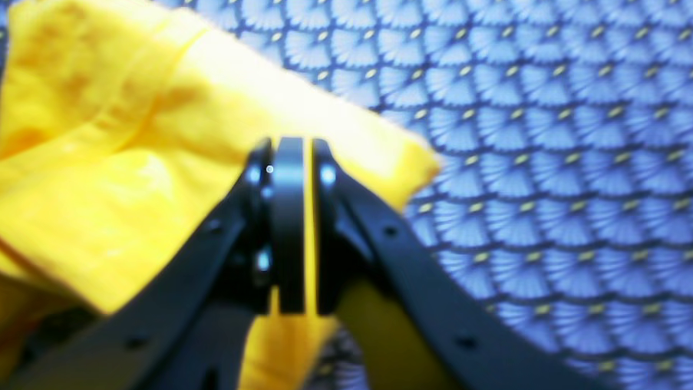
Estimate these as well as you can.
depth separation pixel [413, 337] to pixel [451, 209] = 0.168 metres
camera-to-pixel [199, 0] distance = 0.245 metres
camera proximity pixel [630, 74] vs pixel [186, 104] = pixel [186, 104]
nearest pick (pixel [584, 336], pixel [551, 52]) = pixel [584, 336]
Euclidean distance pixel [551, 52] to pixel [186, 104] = 0.212 metres
